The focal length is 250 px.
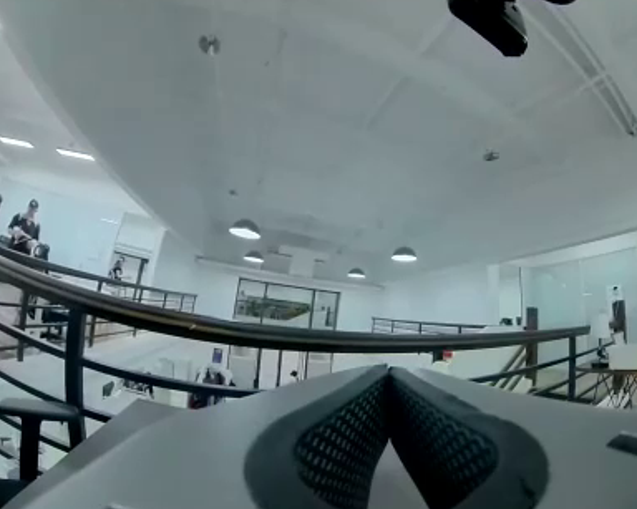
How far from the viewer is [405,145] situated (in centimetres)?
330.4

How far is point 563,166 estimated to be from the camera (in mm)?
2479

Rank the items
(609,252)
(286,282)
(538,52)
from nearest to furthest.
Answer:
(538,52)
(609,252)
(286,282)

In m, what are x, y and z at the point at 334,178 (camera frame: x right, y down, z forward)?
(0.253, -1.404, 4.546)

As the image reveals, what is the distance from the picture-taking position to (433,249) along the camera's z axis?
5.06 metres

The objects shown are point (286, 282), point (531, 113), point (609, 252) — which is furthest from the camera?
point (286, 282)

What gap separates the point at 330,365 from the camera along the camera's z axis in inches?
313.42

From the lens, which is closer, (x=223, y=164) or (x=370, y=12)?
(x=370, y=12)

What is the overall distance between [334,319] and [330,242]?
222.1 cm

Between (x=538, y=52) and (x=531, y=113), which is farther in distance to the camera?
(x=531, y=113)

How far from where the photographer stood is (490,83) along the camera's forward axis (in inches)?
75.78

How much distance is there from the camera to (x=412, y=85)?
232.6 centimetres

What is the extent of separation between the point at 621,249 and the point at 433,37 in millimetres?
5034

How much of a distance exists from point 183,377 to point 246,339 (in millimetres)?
7601

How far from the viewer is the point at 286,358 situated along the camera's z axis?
8099 mm

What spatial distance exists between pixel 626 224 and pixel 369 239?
5.76m

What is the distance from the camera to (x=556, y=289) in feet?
12.33

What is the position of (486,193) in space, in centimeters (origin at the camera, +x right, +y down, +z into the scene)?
(305.8, -115.5, 384.1)

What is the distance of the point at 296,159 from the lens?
165.71 inches

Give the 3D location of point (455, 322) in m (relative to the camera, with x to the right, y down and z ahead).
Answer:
(2.802, 1.498, 4.658)

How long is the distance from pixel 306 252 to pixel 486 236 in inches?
177.32

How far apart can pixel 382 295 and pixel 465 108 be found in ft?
17.77

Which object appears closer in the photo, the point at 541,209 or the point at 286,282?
the point at 541,209
